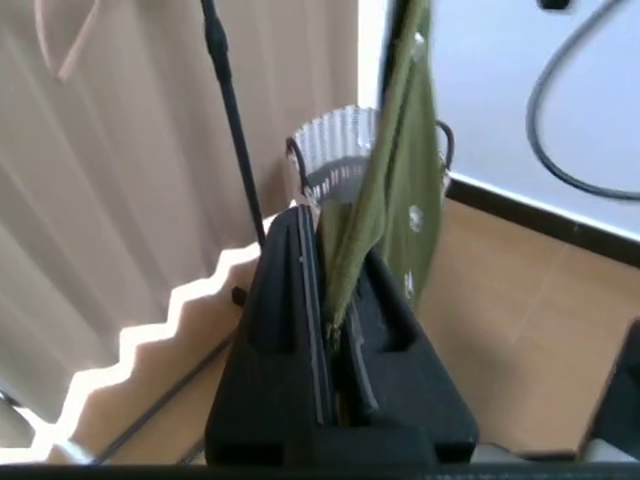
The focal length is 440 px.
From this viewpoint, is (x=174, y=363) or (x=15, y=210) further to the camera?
(x=174, y=363)

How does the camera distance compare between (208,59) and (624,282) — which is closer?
(208,59)

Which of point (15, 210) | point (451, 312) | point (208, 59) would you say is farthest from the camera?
point (451, 312)

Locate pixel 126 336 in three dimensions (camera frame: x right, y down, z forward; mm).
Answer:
(-513, 254, 1111)

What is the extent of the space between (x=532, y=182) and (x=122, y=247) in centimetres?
119.5

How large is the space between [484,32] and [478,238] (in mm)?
581

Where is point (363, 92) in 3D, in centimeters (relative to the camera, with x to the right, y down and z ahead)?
(14.2, -51.0, 152.8)

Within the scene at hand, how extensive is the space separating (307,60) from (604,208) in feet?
3.093

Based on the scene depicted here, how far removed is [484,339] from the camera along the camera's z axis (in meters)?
1.153

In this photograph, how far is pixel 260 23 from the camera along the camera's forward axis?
41.67 inches

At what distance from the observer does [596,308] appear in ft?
3.980

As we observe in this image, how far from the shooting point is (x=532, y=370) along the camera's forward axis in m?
1.096

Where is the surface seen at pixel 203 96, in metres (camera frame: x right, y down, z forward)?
(-0.274, -0.334, 0.994)

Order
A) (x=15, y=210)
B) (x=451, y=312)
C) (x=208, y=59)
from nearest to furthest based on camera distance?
(x=15, y=210)
(x=208, y=59)
(x=451, y=312)

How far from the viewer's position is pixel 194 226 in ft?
3.738

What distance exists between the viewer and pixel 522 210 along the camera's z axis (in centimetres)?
141.8

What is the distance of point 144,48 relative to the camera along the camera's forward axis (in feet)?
2.720

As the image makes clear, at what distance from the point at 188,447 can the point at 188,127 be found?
2.436 feet

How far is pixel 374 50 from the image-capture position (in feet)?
4.706

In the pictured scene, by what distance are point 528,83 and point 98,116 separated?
3.590 ft

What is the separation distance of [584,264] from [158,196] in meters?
1.188

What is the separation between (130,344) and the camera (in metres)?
1.137

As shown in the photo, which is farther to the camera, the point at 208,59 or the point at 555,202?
the point at 555,202
